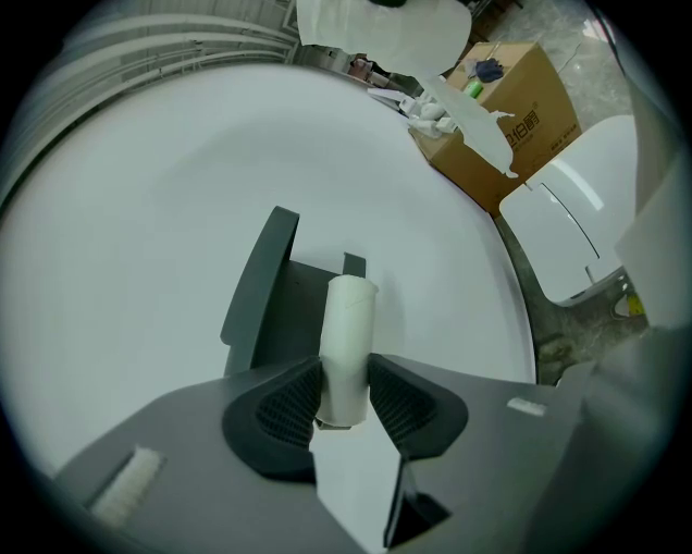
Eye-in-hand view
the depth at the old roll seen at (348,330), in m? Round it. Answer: ~0.11 metres.
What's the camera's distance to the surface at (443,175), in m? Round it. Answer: ~0.66 metres.
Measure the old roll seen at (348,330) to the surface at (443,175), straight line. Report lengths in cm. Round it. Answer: ~91 centimetres.
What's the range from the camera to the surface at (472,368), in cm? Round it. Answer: ~27 centimetres.
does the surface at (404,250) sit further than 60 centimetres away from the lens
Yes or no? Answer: No.
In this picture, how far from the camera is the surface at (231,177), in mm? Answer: ~220 millimetres.
